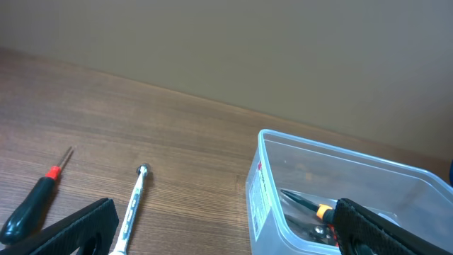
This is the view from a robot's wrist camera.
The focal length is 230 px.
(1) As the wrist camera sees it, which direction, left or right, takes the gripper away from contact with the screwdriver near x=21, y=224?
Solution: right
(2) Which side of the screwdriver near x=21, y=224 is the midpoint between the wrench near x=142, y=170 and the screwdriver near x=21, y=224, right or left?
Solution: right
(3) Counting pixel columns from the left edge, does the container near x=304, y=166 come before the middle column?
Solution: no
